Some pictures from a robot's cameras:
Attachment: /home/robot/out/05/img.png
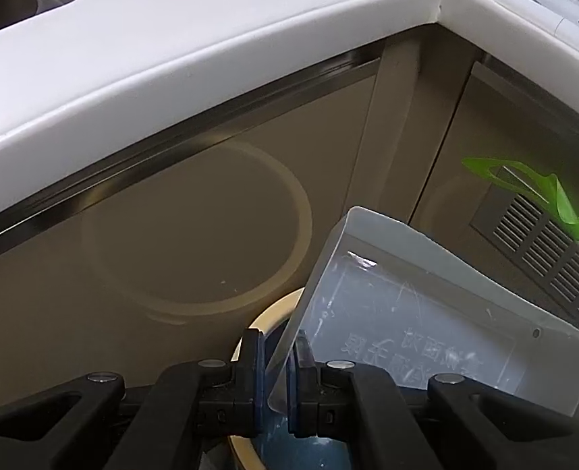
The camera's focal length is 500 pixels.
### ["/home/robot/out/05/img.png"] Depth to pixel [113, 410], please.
3.5 inches

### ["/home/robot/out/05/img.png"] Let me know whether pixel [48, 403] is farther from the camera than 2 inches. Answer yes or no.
Yes

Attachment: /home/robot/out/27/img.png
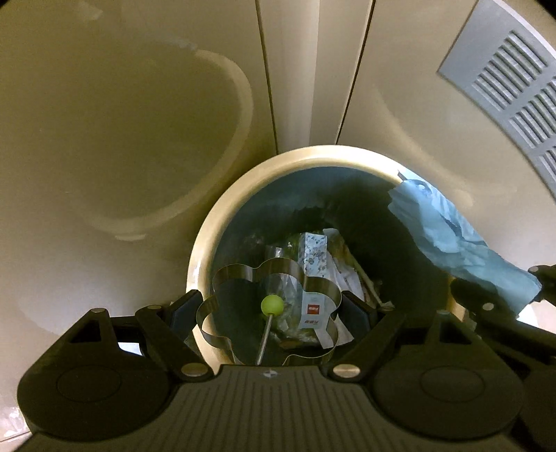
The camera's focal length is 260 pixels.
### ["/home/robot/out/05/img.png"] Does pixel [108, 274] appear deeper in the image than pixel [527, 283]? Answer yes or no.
No

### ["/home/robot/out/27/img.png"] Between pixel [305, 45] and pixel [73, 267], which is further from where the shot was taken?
Pixel [305, 45]

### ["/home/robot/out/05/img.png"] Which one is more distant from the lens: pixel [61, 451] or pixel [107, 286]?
Pixel [107, 286]

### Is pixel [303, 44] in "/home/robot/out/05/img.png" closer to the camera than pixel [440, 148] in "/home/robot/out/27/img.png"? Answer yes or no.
No

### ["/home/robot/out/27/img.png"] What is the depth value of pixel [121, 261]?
8.6 inches

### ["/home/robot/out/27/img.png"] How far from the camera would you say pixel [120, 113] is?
4.9 inches

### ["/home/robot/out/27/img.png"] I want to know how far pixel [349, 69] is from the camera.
9.3 inches

